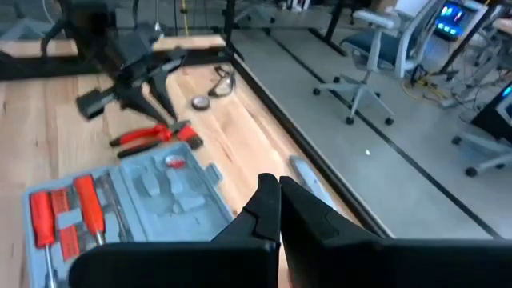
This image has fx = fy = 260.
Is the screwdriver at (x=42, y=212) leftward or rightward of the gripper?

left

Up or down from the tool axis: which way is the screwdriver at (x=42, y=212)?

down

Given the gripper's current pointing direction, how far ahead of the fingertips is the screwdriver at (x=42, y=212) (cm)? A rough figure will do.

21 centimetres

